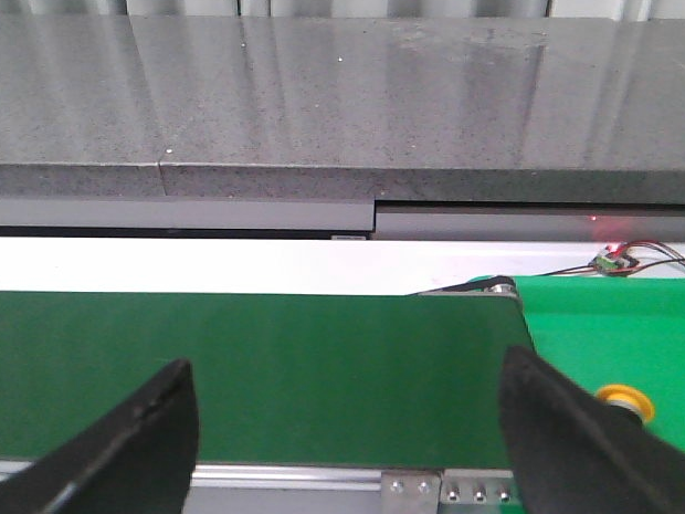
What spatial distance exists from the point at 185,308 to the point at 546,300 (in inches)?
12.47

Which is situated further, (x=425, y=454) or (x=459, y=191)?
(x=459, y=191)

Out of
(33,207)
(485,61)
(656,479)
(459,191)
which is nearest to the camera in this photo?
(656,479)

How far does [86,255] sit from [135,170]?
4.48 inches

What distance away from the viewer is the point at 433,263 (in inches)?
22.54

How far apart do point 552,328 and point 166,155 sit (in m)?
0.415

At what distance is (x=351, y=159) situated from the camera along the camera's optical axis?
1.829 feet

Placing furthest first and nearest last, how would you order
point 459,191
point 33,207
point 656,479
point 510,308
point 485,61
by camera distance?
1. point 485,61
2. point 33,207
3. point 459,191
4. point 510,308
5. point 656,479

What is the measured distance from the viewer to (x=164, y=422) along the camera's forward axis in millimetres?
94

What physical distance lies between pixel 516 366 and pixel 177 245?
1.777ft

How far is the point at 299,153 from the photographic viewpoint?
1.869 ft

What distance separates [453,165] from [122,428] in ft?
1.629

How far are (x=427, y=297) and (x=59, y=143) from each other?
0.436m

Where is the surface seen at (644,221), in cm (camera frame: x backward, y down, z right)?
(-58.8, -3.8, 32.4)

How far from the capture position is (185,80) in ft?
2.481

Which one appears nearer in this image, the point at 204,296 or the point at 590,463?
the point at 590,463

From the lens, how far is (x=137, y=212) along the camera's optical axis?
1.953ft

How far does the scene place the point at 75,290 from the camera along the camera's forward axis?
1.793 feet

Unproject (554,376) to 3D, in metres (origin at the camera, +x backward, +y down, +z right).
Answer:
(-0.098, 0.021, 0.038)

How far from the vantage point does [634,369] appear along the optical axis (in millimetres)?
453

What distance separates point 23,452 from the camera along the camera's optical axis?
1.043 feet

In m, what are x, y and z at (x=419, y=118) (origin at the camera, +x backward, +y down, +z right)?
(-0.642, -0.164, 0.091)
